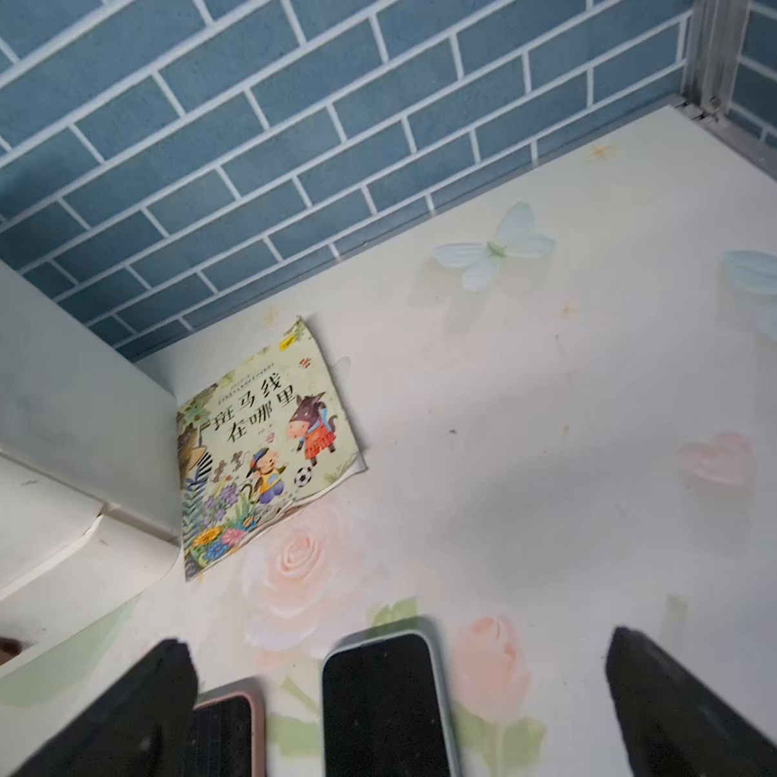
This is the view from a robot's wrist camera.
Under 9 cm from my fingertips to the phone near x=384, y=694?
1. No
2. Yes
1
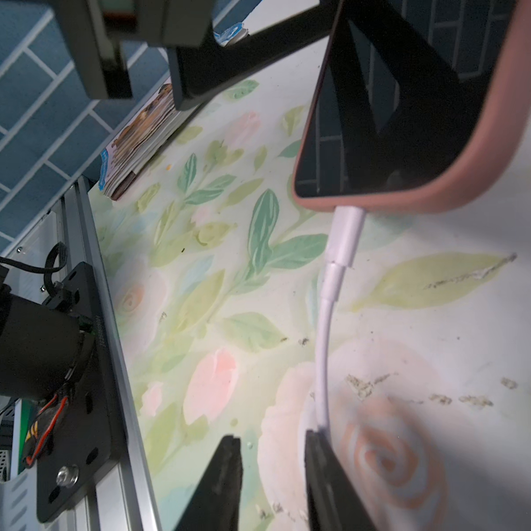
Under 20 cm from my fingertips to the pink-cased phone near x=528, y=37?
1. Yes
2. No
1
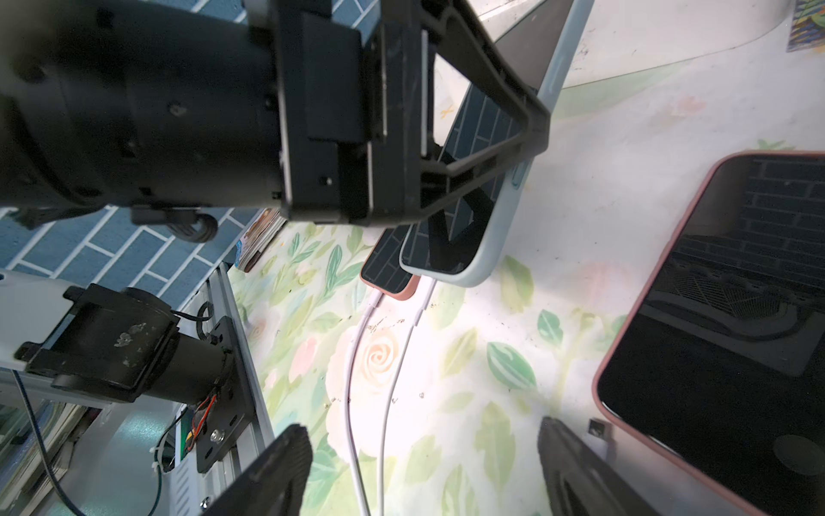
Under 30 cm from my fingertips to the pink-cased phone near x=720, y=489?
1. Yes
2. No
1
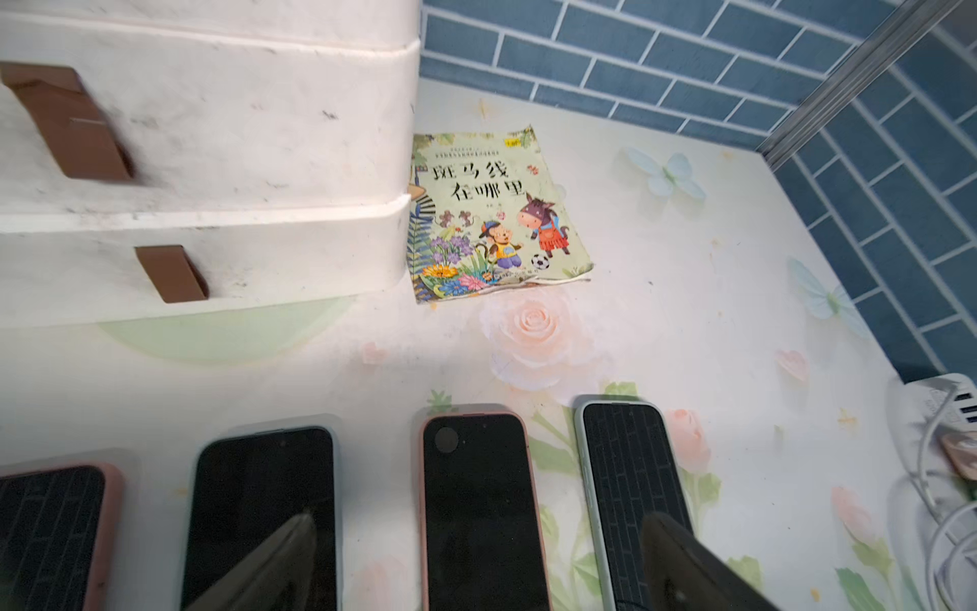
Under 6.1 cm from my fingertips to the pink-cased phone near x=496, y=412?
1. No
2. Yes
1
